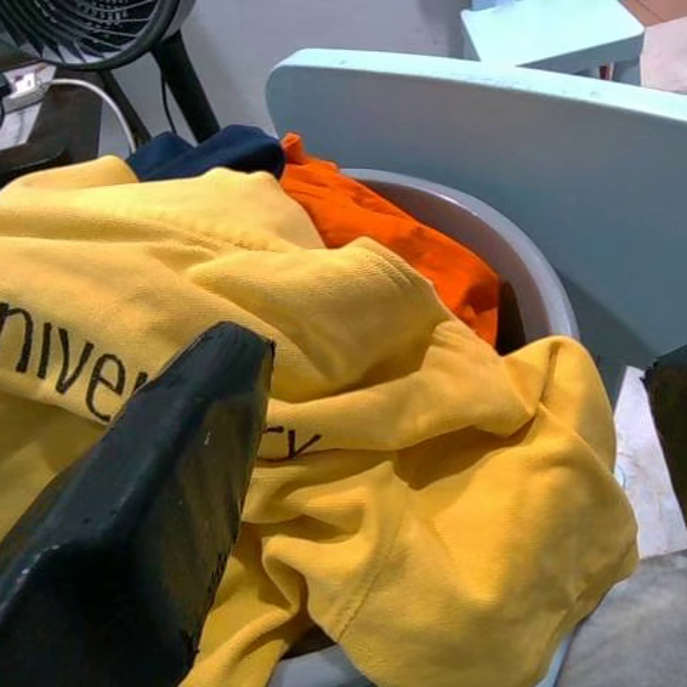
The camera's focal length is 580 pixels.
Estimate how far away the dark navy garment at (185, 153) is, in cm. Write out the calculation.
Actual size: about 8.9 cm
Opposite edges: (132, 155), (280, 150)
Size in the image = sqrt((280 - 132)^2 + (155 - 150)^2) = 148 px
Depth = focal length * actual size / size in the image = 580 * 8.9 / 148 = 34.9 cm
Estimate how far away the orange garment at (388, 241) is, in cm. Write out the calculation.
Actual size: about 15.3 cm
Opposite edges: (285, 172), (496, 314)
Size in the image = sqrt((496 - 285)^2 + (314 - 172)^2) = 254 px
Depth = focal length * actual size / size in the image = 580 * 15.3 / 254 = 34.9 cm
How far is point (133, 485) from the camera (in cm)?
6.1
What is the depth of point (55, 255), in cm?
21.4
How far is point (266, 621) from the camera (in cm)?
20.7
